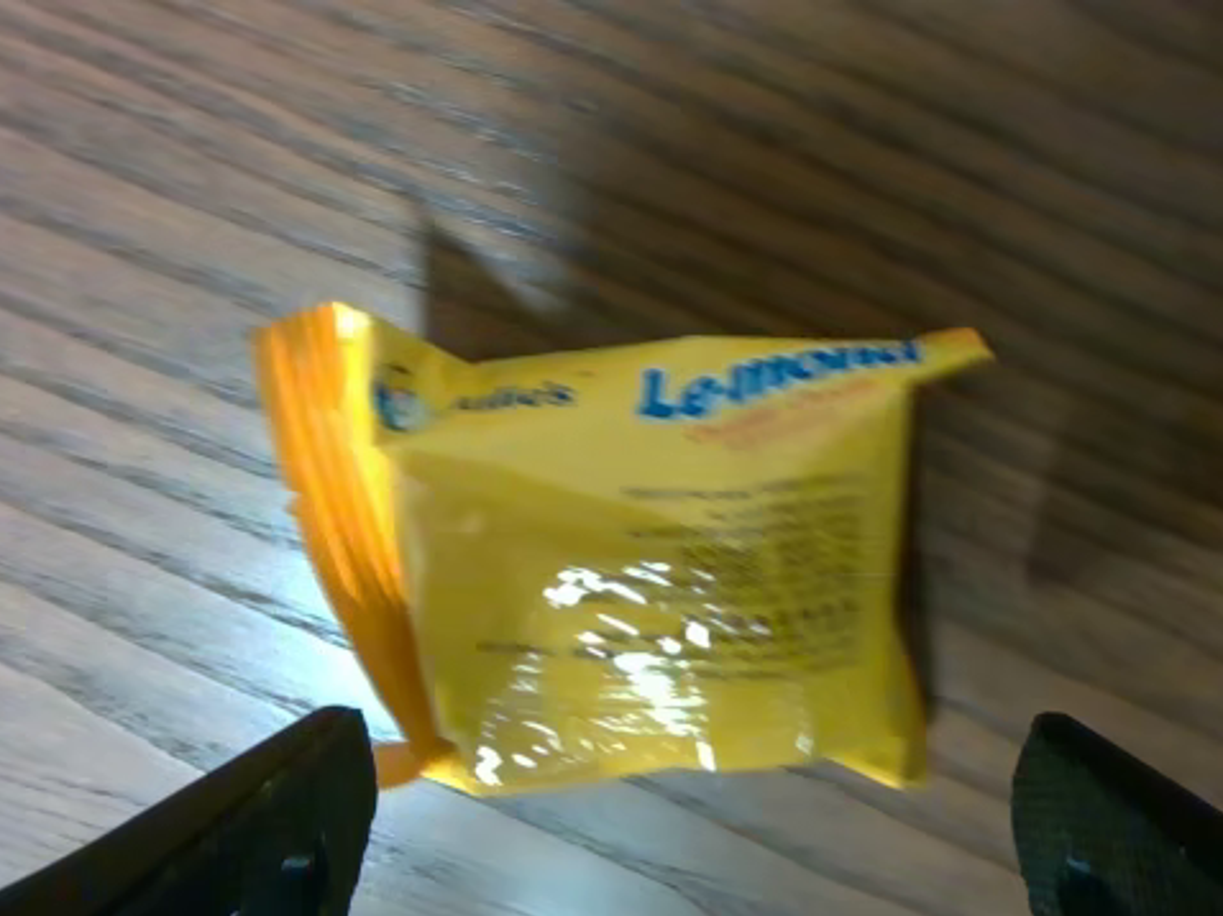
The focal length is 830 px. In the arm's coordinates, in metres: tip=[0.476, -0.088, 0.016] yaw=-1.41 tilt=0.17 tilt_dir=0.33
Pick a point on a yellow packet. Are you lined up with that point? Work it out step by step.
Yellow packet: at (605, 520)
Spot straight below the gripper: (678, 752)
Offset right in the image ≈ -0.009 m
Offset up in the image ≈ 0.028 m
Image right, in the arm's axes = (cos(yaw), sin(yaw)) = (cos(-1.41), sin(-1.41)) = (0.160, -0.987)
Image up, in the arm's axes = (-sin(yaw), cos(yaw)) = (0.987, 0.160)
Move = offset right * image right + offset up * image up = -0.009 * (0.160, -0.987) + 0.028 * (0.987, 0.160) = (0.026, 0.013) m
New position = tip + move = (0.476, -0.088) + (0.026, 0.013) = (0.502, -0.075) m
Distance to move = sqrt(0.026^2 + 0.013^2) = 0.029 m
Lined up (within 0.02 m)? 0.029 >= 0.02, so no
